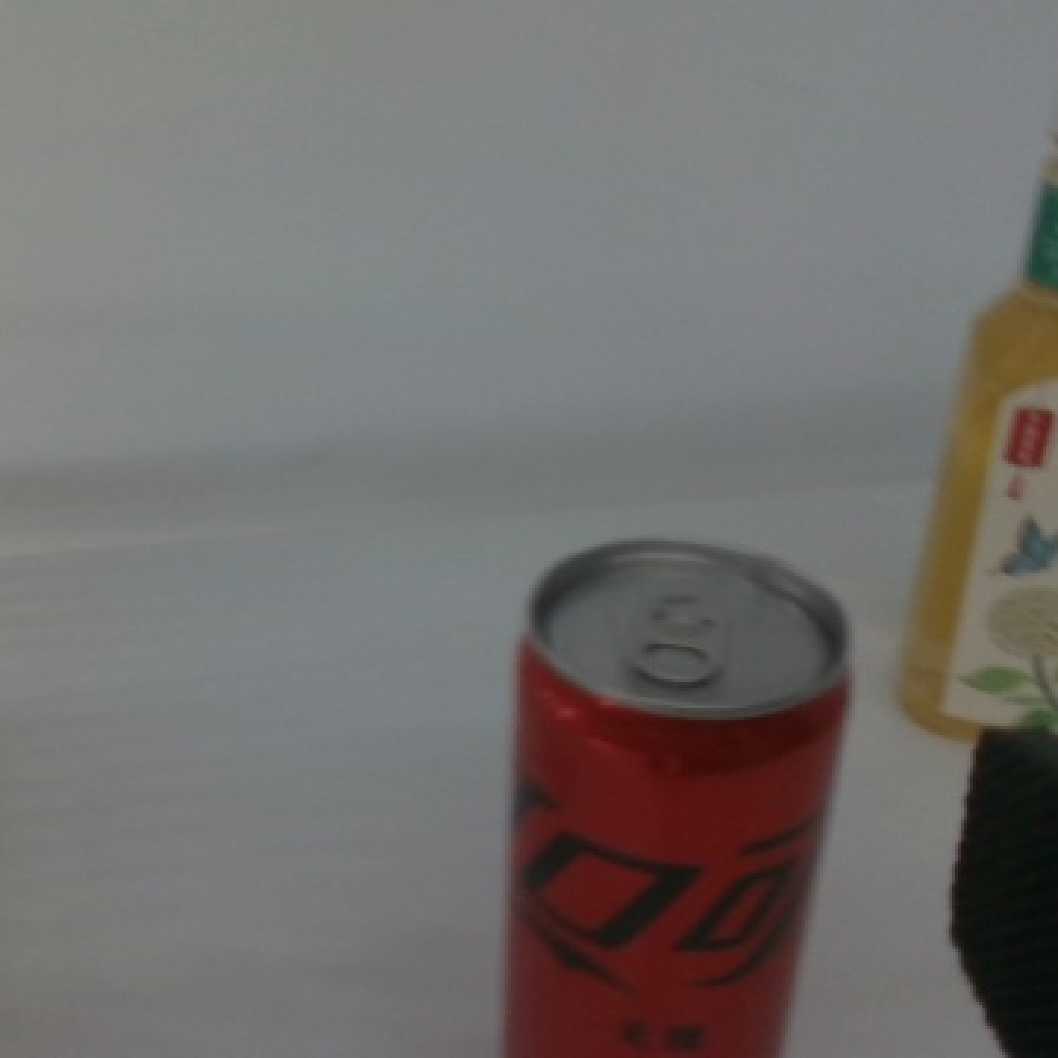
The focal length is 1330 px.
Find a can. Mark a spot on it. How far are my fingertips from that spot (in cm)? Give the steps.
Where the fingertips would meet: pixel (437, 854), depth ≈ 11.9 cm
Can: pixel (677, 800), depth ≈ 21.1 cm
Ahead = object depth − fingertip depth = 21.1 − 11.9 = 9.2 cm
Right of the fingertips ≈ 4.1 cm
Down from the fingertips ≈ 1.4 cm
Total distance = √(ahead² + right² + down²) = √(9.2² + 4.1² + 1.4²) = 10.2 cm
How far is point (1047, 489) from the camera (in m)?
0.379
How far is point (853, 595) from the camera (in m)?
0.509
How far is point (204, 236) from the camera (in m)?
0.528
